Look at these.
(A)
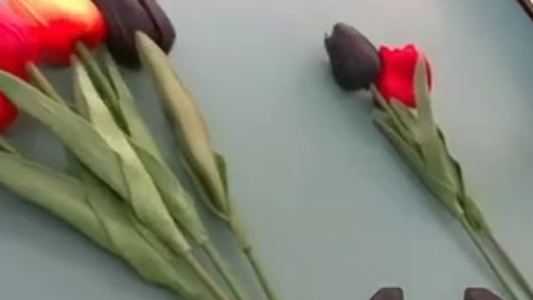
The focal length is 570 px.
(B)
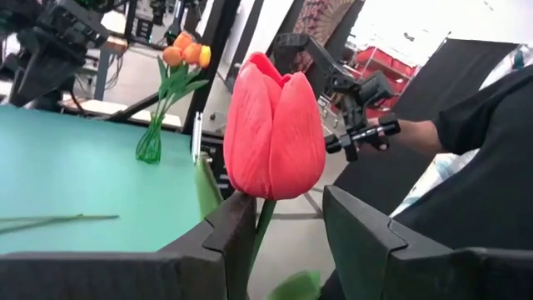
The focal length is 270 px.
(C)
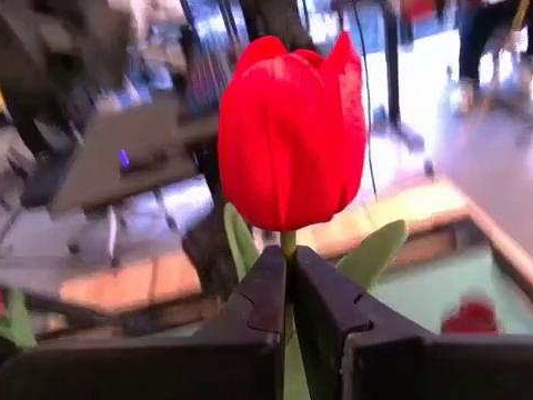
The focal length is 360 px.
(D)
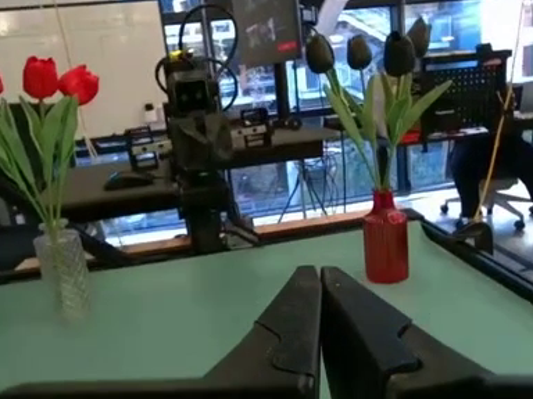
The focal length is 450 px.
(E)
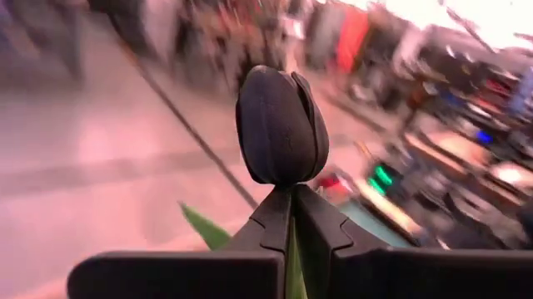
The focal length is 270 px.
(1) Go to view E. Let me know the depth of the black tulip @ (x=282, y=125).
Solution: 9.3 cm
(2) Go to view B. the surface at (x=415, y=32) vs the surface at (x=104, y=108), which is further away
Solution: the surface at (x=415, y=32)
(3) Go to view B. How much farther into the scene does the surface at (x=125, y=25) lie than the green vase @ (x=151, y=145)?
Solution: 100.8 cm
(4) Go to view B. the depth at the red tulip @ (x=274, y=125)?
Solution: 9.6 cm
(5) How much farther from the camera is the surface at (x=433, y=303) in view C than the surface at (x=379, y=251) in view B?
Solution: 41.7 cm
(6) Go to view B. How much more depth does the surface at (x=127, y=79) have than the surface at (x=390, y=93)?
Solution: 235.8 cm
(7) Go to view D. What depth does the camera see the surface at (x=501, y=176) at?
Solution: 293.7 cm
